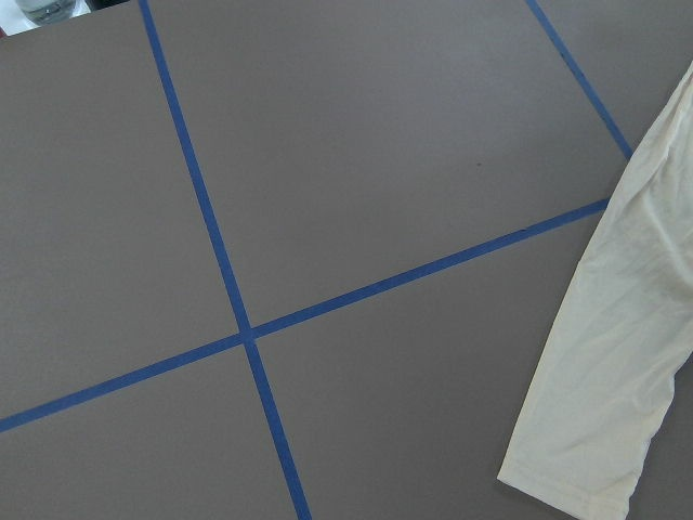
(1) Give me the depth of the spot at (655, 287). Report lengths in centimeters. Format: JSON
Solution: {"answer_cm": 44.0}
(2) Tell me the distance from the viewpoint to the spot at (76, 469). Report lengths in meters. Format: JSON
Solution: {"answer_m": 0.396}
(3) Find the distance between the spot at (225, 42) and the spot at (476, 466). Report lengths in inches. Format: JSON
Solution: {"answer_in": 18.7}
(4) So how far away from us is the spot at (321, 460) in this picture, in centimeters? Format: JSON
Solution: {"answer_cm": 39.8}
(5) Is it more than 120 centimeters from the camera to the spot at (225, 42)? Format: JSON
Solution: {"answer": false}
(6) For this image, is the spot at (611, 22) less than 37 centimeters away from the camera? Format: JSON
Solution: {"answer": false}
